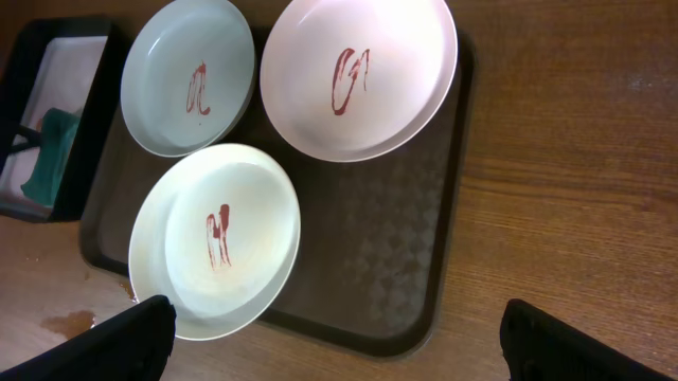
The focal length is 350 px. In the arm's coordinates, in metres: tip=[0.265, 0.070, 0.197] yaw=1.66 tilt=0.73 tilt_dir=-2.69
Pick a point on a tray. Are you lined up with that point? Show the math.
Tray: at (392, 266)
Spot straight below the gripper: (412, 289)
Error right in the picture ~ -0.015 m
Error up in the picture ~ 0.019 m
Picture right, in the arm's axes = (cos(yaw), sin(yaw)) = (cos(1.66), sin(1.66)) = (-0.089, 0.996)
Picture up, in the arm's axes = (-sin(yaw), cos(yaw)) = (-0.996, -0.089)
Move = error right * picture right + error up * picture up = -0.015 * (-0.089, 0.996) + 0.019 * (-0.996, -0.089) = (-0.018, -0.017) m
Target = tip + move = (0.265, 0.070) + (-0.018, -0.017) = (0.247, 0.053) m
Distance to move = sqrt((-0.018)**2 + (-0.017)**2) = 0.025 m
Lined up (within 0.02 m)? 0.025 >= 0.02, so no
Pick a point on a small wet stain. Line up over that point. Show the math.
Small wet stain: at (74, 319)
Spot straight below the gripper: (412, 289)
Error right in the picture ~ -0.384 m
Error up in the picture ~ -0.041 m
Picture right, in the arm's axes = (cos(yaw), sin(yaw)) = (cos(1.66), sin(1.66)) = (-0.089, 0.996)
Picture up, in the arm's axes = (-sin(yaw), cos(yaw)) = (-0.996, -0.089)
Move = error right * picture right + error up * picture up = -0.384 * (-0.089, 0.996) + (-0.041) * (-0.996, -0.089) = (0.075, -0.379) m
Target = tip + move = (0.265, 0.070) + (0.075, -0.379) = (0.340, -0.309) m
Distance to move = sqrt(0.075**2 + (-0.379)**2) = 0.386 m
Lined up already (within 0.02 m)? 0.386 >= 0.02, so no
